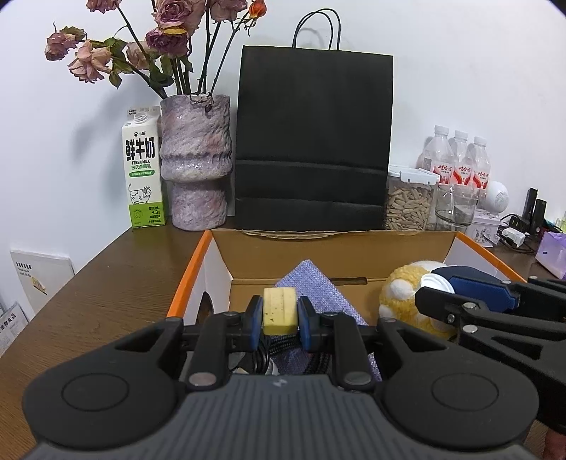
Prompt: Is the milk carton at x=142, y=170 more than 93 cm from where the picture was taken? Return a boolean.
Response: False

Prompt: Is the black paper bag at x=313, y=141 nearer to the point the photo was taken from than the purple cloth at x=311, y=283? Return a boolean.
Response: False

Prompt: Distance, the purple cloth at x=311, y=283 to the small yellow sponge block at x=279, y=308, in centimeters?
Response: 8.4 cm

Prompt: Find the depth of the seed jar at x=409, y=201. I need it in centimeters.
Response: 44.2 cm

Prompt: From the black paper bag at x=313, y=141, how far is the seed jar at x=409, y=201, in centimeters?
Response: 20.7 cm

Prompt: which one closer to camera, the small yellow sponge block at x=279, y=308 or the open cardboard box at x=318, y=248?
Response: The small yellow sponge block

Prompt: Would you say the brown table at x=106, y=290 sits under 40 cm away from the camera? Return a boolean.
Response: True

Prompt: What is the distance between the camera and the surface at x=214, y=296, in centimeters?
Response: 23.7 cm

